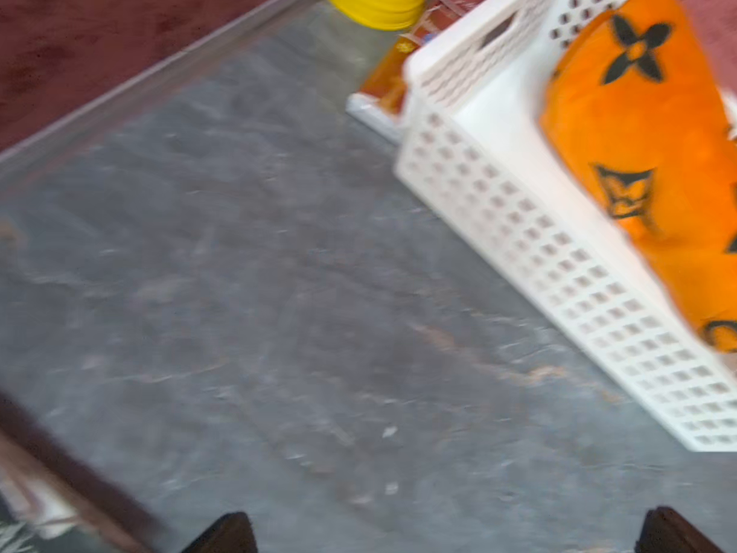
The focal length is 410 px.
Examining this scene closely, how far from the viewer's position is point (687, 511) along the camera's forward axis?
0.250 metres

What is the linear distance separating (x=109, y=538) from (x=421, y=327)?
0.179 metres

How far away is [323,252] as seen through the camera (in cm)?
27.9

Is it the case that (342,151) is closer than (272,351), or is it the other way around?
(272,351)

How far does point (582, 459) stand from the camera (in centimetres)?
25.3

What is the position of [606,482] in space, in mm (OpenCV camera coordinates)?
(165, 134, 249)

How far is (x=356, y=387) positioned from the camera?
24.8 centimetres

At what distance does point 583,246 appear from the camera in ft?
0.734

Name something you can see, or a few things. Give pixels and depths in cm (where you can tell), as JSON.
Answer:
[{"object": "small packet", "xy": [405, 65]}, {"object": "basket", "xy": [530, 240], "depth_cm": 25.2}, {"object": "roll", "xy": [687, 159], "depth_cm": 24.7}]

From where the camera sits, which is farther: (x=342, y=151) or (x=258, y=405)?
(x=342, y=151)

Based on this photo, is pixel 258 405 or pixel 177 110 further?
pixel 177 110

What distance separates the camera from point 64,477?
0.698ft

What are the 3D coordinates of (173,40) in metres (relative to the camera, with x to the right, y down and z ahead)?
(-0.148, -0.173, 0.367)

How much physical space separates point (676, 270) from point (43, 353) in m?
0.403

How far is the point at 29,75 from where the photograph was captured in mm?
302

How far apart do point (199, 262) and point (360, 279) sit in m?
0.094

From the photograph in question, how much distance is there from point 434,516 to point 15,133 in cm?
35.2

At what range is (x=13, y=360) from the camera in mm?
229
